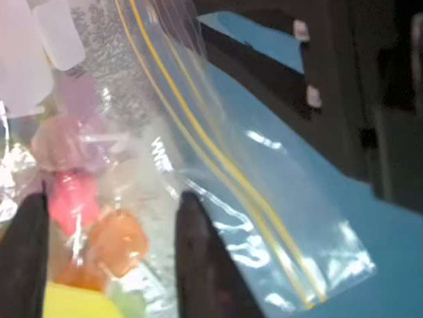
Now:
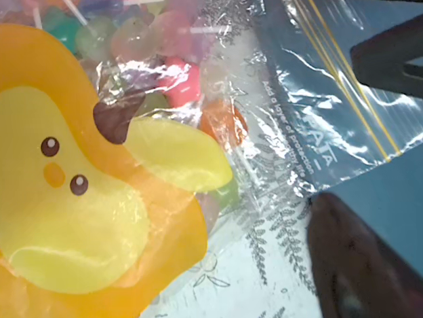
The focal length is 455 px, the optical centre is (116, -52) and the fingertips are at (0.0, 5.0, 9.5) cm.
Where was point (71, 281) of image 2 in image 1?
out of view
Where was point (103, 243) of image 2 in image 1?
out of view
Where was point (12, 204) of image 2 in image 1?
out of view
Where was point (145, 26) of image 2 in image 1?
[25, 142]
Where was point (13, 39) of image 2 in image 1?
out of view
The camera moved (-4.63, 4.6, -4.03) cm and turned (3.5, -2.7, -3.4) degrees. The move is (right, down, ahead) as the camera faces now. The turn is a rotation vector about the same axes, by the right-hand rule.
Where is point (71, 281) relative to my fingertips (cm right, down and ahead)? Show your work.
Same point in image 1: out of view, so can't triangulate
Estimated depth ≈ 17.0 cm
Right of the camera ≈ -1.7 cm
Down from the camera ≈ 11.6 cm
Offset = (right, down, depth) − fingertips = (-1.7, 11.6, 17.0) − (0.0, 5.0, 9.5) = (-1.7, 6.6, 7.5) cm
Would the fingertips close on that exact spot? no
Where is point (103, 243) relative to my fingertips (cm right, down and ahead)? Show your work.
Same point in image 1: out of view, so can't triangulate
Estimated depth ≈ 17.4 cm
Right of the camera ≈ -0.5 cm
Down from the camera ≈ 10.5 cm
Offset = (right, down, depth) − fingertips = (-0.5, 10.5, 17.4) − (0.0, 5.0, 9.5) = (-0.5, 5.5, 7.9) cm
Would the fingertips close on that exact spot? no
